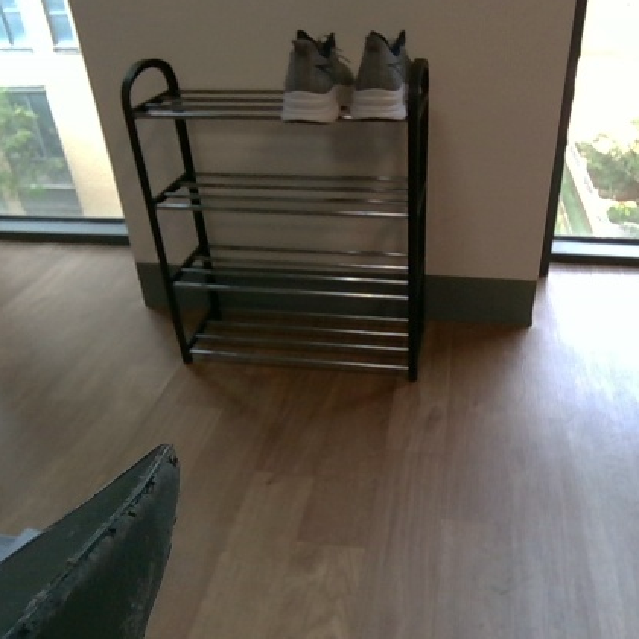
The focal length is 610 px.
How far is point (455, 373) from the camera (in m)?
1.17
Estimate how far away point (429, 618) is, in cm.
75.0
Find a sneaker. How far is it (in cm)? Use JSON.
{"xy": [385, 64], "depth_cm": 90.2}
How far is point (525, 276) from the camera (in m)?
1.28
